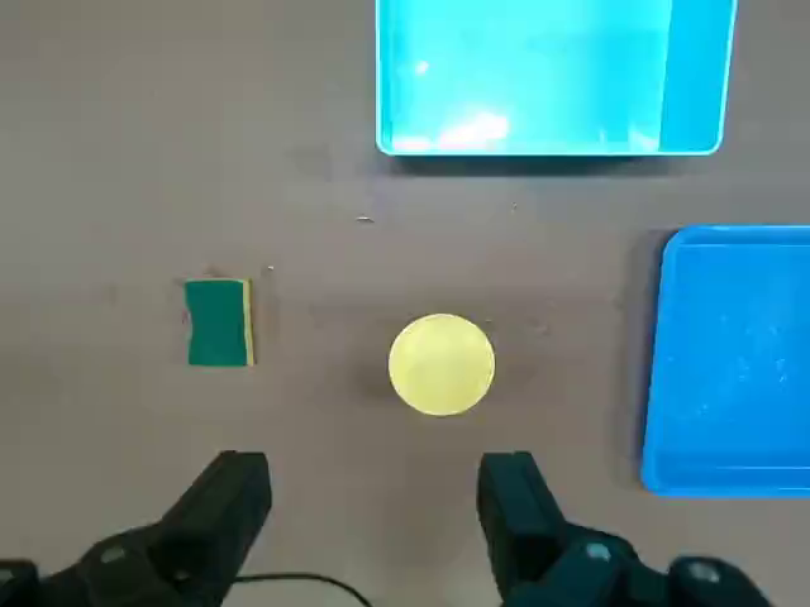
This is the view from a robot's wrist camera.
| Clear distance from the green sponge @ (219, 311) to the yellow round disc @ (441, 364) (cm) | 17 centimeters |
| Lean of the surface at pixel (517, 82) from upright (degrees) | 90° |
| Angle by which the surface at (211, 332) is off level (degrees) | 0° |
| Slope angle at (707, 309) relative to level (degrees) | 0° |
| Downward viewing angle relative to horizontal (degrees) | 79° |
